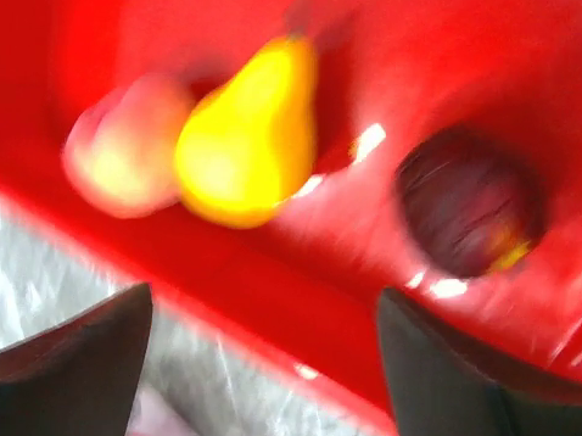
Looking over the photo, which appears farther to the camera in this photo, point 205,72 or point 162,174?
point 205,72

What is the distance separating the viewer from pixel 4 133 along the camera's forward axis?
0.349 meters

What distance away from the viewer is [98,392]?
4.15 inches

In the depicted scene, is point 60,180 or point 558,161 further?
point 60,180

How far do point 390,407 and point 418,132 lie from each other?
0.147 metres

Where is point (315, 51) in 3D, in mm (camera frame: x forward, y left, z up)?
(279, -14, 95)

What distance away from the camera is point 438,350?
0.092 m

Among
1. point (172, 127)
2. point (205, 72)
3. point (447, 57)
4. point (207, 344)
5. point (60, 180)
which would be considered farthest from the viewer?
point (207, 344)

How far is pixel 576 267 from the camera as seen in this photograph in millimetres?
252

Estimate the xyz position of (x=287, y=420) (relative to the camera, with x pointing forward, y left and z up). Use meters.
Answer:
(0.367, 0.003, -0.159)

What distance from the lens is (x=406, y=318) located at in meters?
0.115

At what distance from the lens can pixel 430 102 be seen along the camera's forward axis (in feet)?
0.857

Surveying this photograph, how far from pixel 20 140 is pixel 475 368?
1.226ft

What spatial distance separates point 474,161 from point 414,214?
0.037m

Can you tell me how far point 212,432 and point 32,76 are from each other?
1.063ft

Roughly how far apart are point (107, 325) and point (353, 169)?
7.95 inches

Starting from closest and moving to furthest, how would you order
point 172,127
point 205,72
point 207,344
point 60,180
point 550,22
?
point 550,22 → point 172,127 → point 205,72 → point 60,180 → point 207,344

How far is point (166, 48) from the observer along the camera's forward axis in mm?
320

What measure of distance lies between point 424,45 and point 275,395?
26.6cm

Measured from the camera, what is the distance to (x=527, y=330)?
0.270m

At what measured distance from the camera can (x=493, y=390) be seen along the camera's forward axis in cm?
7.1

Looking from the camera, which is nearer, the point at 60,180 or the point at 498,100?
the point at 498,100

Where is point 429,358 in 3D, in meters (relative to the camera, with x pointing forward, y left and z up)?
(0.096, -0.028, -0.029)
